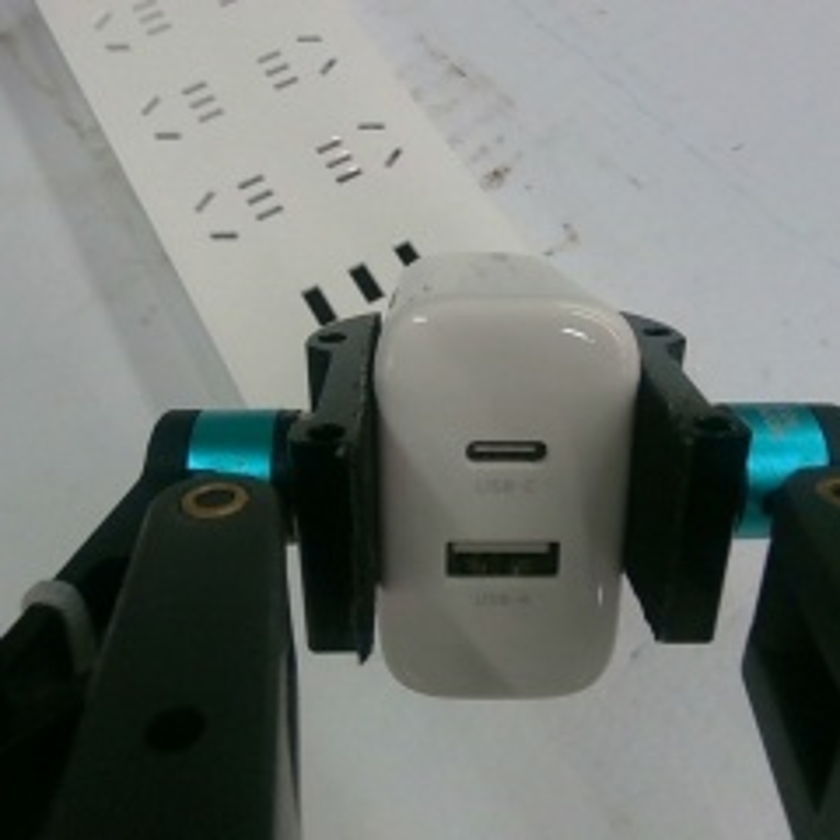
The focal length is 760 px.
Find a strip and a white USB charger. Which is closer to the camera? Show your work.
Strip: pixel (264, 159), depth ≈ 22.2 cm
White USB charger: pixel (509, 488), depth ≈ 9.9 cm
Depths: 9.9 < 22.2
Answer: white USB charger
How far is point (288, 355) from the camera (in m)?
0.196
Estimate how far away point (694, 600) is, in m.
0.090
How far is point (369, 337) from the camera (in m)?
0.115
